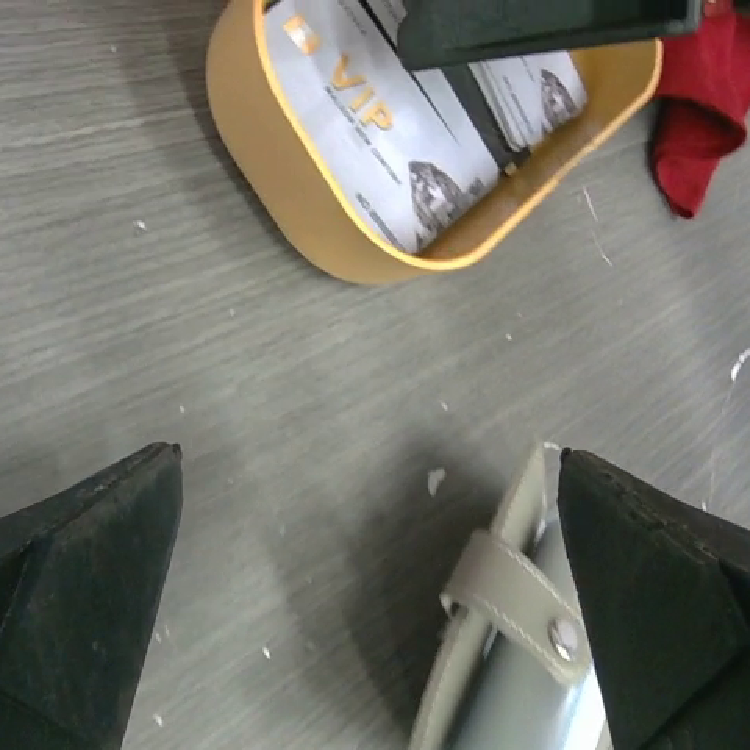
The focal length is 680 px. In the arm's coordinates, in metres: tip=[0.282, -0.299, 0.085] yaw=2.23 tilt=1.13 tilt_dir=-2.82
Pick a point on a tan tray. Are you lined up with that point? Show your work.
Tan tray: at (271, 149)
Spot straight below the gripper: (242, 465)
Offset right in the image ≈ -0.009 m (measured parallel to the ground, though from here the point appears right of the landing spot)
Offset up in the image ≈ 0.084 m
Image right, in the arm's axes = (cos(yaw), sin(yaw)) = (cos(2.23), sin(2.23)) = (-0.612, 0.790)
Image up, in the arm's axes = (-sin(yaw), cos(yaw)) = (-0.790, -0.612)
Move = offset right × image right + offset up × image up = -0.009 × (-0.612, 0.790) + 0.084 × (-0.790, -0.612) = (-0.061, -0.059) m
New position = tip + move = (0.282, -0.299) + (-0.061, -0.059) = (0.221, -0.358) m
Length of the move = √((-0.061)² + (-0.059)²) = 0.085 m
Lined up (within 0.02 m)? 0.085 ≥ 0.02, so no
